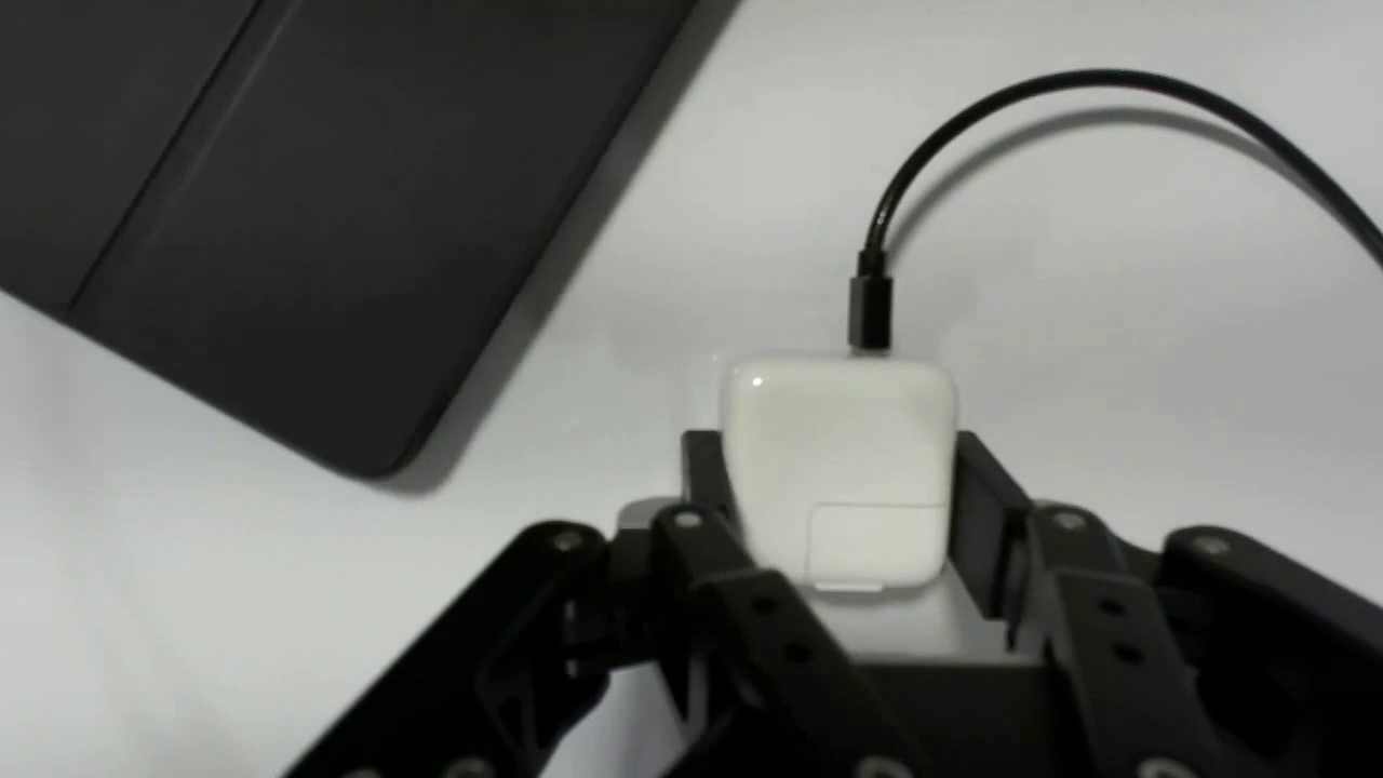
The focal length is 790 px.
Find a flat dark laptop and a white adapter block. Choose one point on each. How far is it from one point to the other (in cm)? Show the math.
Flat dark laptop: at (325, 217), depth ≈ 15.4 cm
White adapter block: at (832, 432), depth ≈ 14.6 cm
Gap across the image ≈ 10.5 cm
Depth gap = 15.4 − 14.6 = 0.8 cm
Straight-line distance = √(gap across the image² + depth gap²) = √(10.5² + 0.8²) = 10.5 cm
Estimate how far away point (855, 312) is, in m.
0.164
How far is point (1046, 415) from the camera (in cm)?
18.9
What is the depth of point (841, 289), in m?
0.180
